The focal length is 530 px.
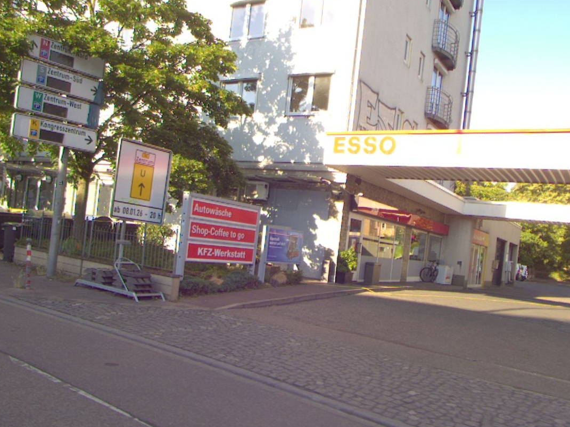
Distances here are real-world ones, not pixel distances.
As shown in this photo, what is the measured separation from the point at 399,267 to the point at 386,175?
6.28 m

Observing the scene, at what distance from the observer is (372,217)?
1854cm

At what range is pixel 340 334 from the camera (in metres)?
8.95

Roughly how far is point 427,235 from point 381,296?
9.88 metres

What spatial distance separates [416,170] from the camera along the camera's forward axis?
14.6 meters

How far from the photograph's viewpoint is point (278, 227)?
17.3 m

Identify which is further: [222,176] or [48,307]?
[222,176]

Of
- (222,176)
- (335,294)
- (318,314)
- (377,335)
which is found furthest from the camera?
(222,176)

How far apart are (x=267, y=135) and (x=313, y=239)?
3.99 meters

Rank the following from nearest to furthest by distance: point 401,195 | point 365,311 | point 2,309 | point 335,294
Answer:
point 2,309 < point 365,311 < point 335,294 < point 401,195

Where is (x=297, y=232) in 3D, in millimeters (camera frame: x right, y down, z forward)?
(441, 604, 17428)

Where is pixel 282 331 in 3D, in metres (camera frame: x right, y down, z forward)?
(-0.04, 1.88, 8.59)

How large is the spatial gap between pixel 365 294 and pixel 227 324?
23.8 feet

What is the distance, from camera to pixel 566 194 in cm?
7137

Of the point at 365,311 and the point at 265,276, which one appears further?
the point at 265,276

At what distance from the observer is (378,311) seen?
12355 millimetres

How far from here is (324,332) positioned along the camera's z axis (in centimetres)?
898

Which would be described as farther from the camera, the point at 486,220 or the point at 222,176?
the point at 486,220

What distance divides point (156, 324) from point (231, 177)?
7.71 metres

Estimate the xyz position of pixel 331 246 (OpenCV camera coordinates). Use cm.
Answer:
(150, 102, 1670)

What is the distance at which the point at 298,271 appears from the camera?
14.9m

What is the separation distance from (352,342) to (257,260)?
697 cm

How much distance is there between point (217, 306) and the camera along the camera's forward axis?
1027 cm
